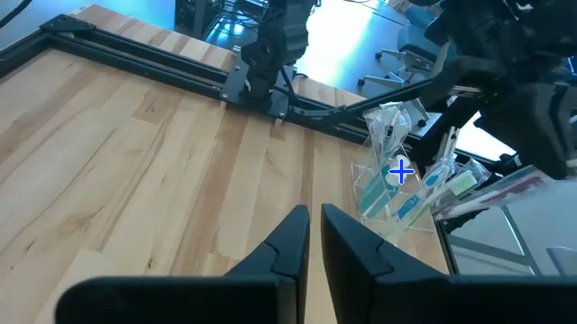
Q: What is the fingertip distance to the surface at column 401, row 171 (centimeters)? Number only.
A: 35
